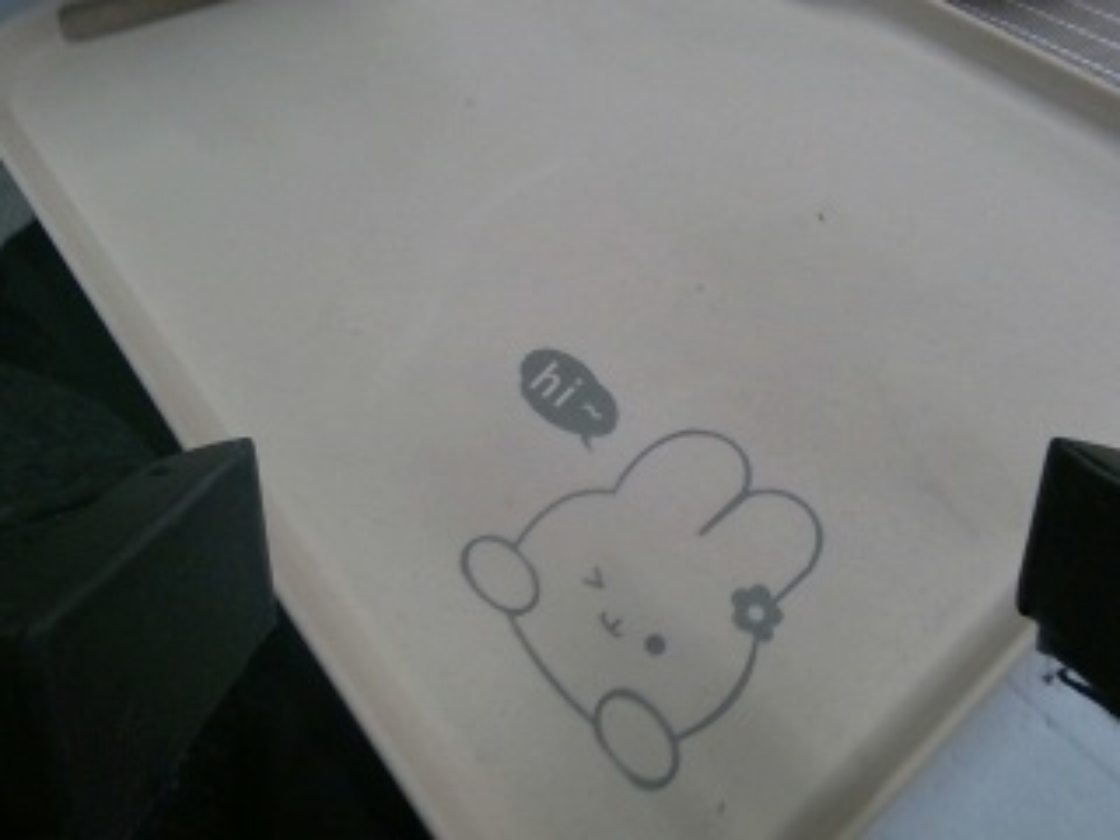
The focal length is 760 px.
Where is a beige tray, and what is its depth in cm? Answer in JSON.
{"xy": [652, 288], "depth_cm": 21.5}
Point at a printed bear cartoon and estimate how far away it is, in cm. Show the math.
Pixel: (638, 586)
Endpoints: (550, 679), (781, 491)
Size in the image = sqrt((781 - 550)^2 + (679 - 491)^2) = 298 px
Actual size: about 6.9 cm
Depth = focal length * actual size / size in the image = 760 * 6.9 / 298 = 17.6 cm
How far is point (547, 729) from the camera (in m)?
0.161
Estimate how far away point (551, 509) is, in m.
0.185
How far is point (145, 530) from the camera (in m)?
0.068
